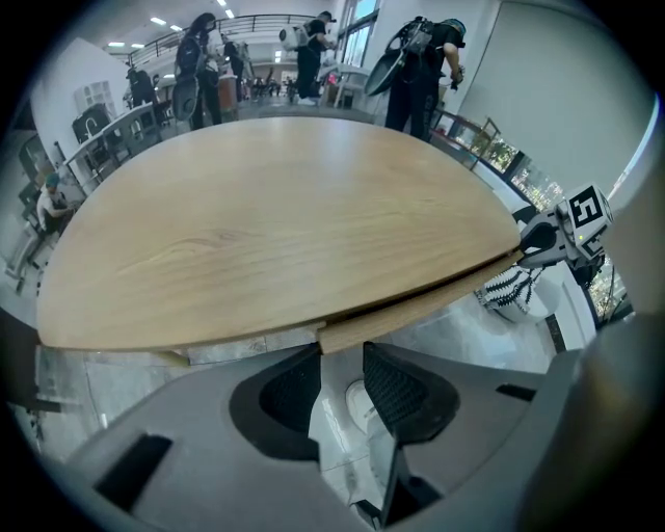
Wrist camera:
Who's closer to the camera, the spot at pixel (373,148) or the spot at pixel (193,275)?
spot at pixel (193,275)
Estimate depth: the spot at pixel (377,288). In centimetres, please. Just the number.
8.3
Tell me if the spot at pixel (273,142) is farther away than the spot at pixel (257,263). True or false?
True.
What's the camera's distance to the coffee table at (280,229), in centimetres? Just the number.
9.5
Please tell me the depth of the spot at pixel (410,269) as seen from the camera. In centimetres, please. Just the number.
9.3
